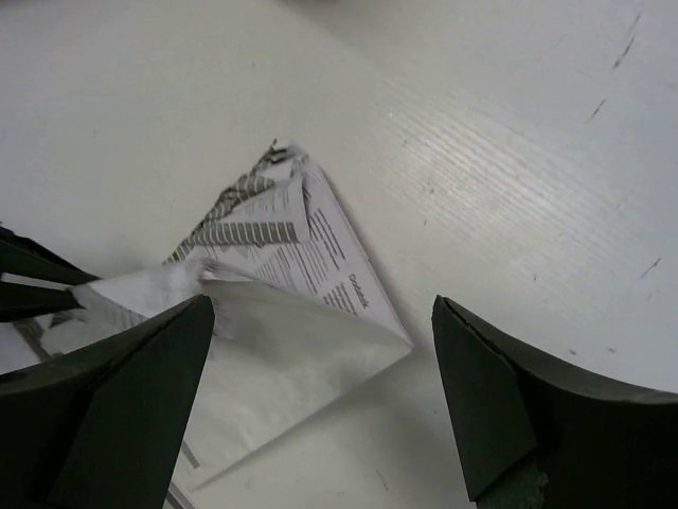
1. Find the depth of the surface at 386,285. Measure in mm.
Estimated at 306 mm.
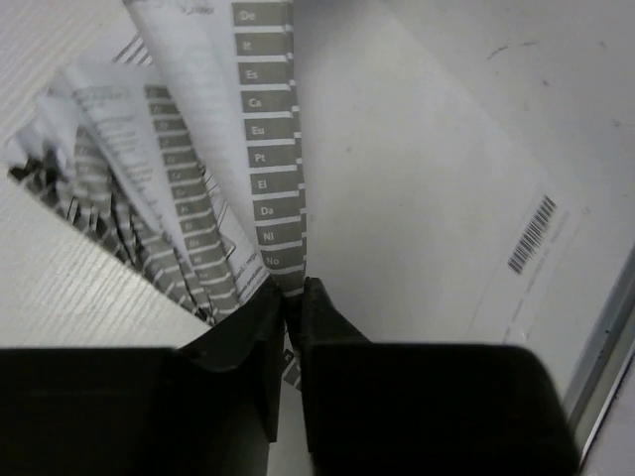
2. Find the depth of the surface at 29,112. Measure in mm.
Estimated at 178 mm.
